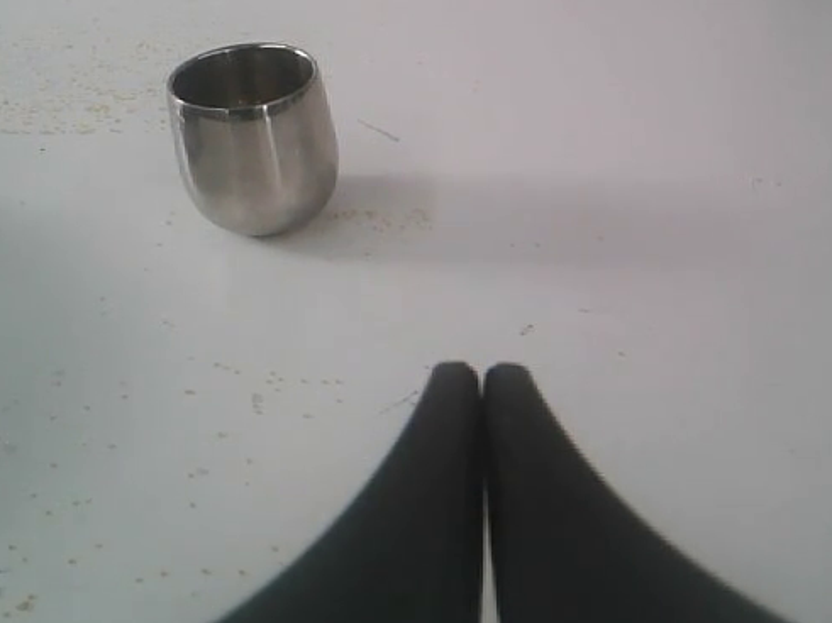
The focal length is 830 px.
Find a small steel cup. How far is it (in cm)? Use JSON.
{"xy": [253, 141], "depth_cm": 36.2}
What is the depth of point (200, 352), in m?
0.346
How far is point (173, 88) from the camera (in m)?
0.372
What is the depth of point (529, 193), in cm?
43.0
